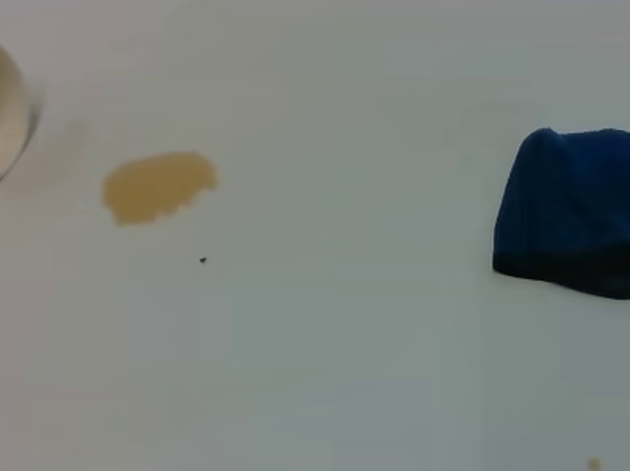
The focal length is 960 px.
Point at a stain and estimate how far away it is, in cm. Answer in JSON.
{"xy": [159, 184], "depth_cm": 62.5}
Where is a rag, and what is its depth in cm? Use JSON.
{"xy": [591, 211], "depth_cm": 59.9}
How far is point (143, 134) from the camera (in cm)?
65.0
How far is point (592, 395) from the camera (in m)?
0.539
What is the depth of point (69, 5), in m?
0.722
